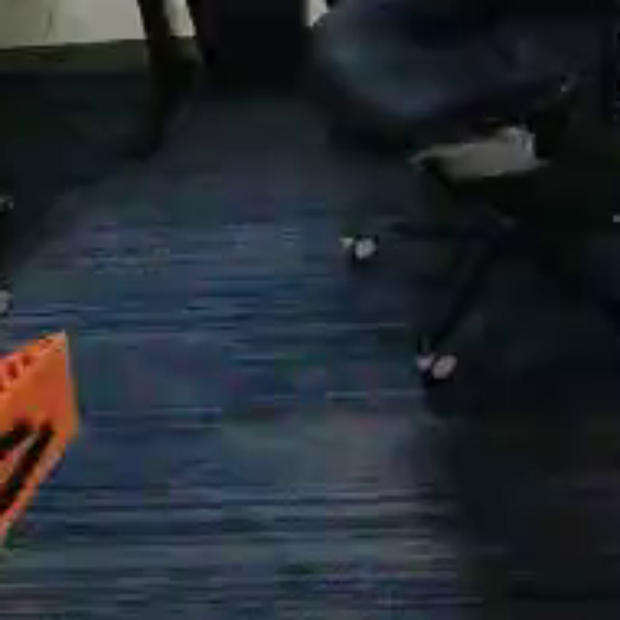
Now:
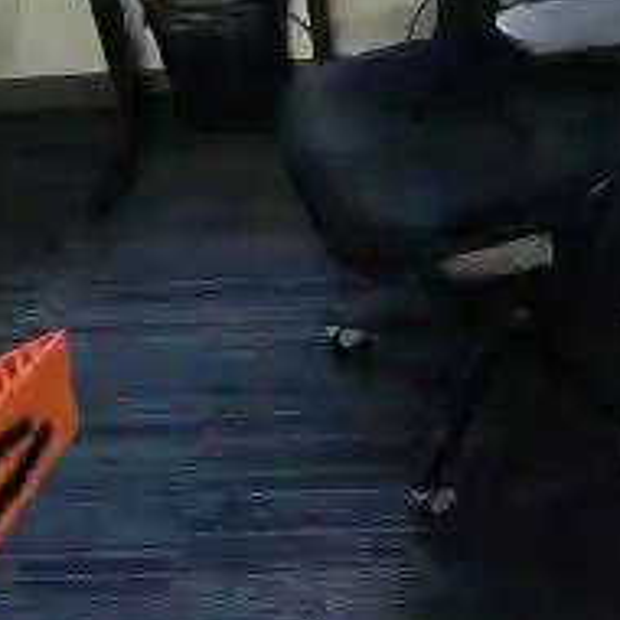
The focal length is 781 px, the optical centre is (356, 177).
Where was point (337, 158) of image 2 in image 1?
[357, 70]
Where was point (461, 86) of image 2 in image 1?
[456, 23]
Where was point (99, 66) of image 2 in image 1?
[136, 33]
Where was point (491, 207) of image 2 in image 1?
[481, 101]
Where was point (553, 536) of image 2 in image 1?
[535, 394]
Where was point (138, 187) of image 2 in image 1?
[172, 136]
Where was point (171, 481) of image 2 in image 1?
[213, 358]
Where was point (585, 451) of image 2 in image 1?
[564, 333]
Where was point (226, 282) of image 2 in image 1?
[254, 209]
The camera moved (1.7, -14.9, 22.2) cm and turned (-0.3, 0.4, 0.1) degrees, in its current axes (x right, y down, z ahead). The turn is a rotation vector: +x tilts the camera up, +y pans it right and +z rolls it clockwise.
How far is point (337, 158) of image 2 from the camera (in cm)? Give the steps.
In image 1: (357, 70)
Lens distortion: small
Corrected for the turn = (357, 70) rotated by (0.3, -0.4, -0.1) degrees = (351, 66)
Disparity in y = 66 − 158 = -92 px
Pixels from centre = 66 − 177 = -111 px
Depth = (focal length × move down − pixels from centre × move ahead) ÷ disparity = (781 × (-14.9) − (-111) × 22.2) ÷ (-92) = (-11636.9 − (-2464.2)) ÷ (-92) = -9172.7 ÷ (-92) = 99.7 cm
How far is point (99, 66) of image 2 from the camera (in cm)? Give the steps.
In image 1: (136, 33)
Lens distortion: small
Corrected for the turn = (136, 33) rotated by (0.3, -0.4, -0.1) degrees = (130, 29)
Disparity in y = 29 − 66 = -37 px
Pixels from centre = 29 − 177 = -148 px
Depth = (focal length × move down − pixels from centre × move ahead) ÷ disparity = (781 × (-14.9) − (-148) × 22.2) ÷ (-37) = (-11636.9 − (-3285.6)) ÷ (-37) = -8351.3 ÷ (-37) = 225.7 cm
